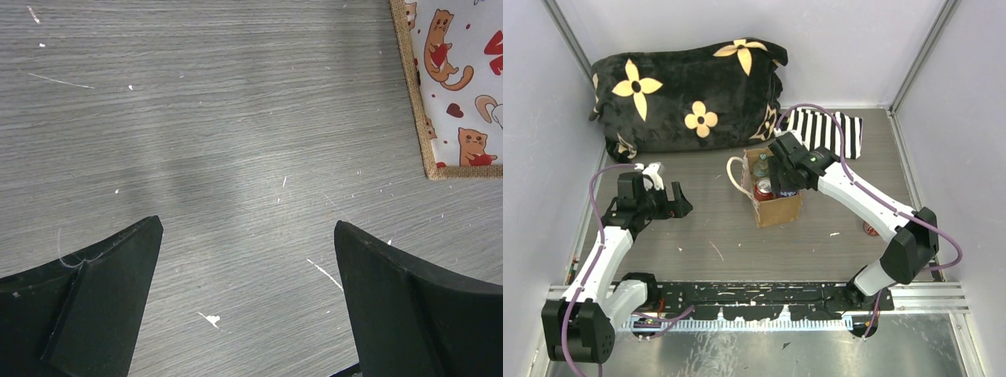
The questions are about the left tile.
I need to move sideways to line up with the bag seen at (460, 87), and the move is 0.176 m right.
